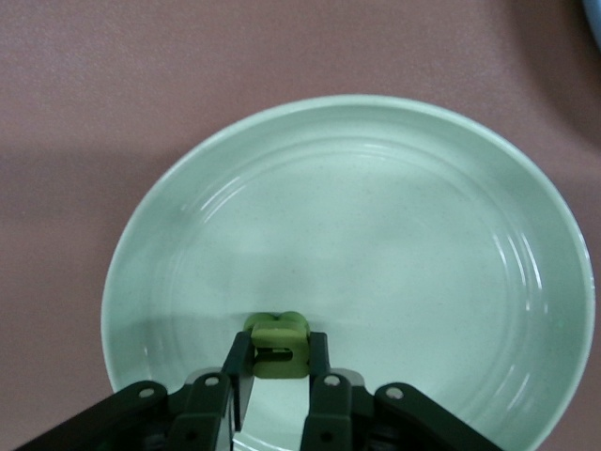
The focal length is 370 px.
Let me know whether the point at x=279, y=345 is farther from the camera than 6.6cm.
Yes.
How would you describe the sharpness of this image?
The image is somewhat soft and slightly grainy rather than crisply focused.
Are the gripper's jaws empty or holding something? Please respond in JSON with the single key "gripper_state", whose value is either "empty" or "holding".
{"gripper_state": "holding"}
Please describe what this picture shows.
A black two-fingered gripper holds a small green object over a round, pale green dish resting on a pinkish-brown surface.
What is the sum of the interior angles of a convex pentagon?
540 degrees
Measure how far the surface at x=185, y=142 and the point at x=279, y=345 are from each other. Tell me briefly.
They're about 9.4cm apart.
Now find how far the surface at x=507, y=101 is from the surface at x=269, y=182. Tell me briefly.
~10.3cm
